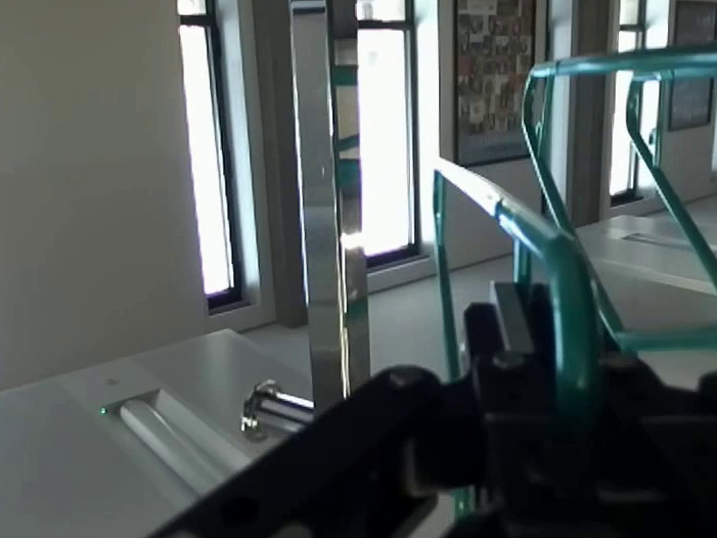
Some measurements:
How far is pixel (100, 327) from where the picture was taken? Answer in m. Return JSON. Answer: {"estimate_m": 3.6}
How much is the distance from pixel (228, 154) to pixel (118, 222)? Answer in m. Return JSON. Answer: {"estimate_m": 0.8}
Looking at this photo, what's the depth of pixel (329, 137)? Answer in m. Return JSON. Answer: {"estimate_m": 0.4}
Please tell me the depth of pixel (228, 154) as seen from the camera. Answer in m. Return JSON. Answer: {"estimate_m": 4.1}
Depth reading at pixel (118, 222)? Answer in m. Return JSON. Answer: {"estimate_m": 3.5}
Taking 5 m as the threshold, is pixel (12, 142) beyond it from the camera? Return JSON. Answer: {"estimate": false}
Could you tell me how far apart pixel (57, 13) and pixel (329, 137) really are? Answer in m. Return JSON. Answer: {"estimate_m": 3.2}
From where this photo was taken, how far away is pixel (123, 254)? Answer in m. Return JSON. Answer: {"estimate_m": 3.6}
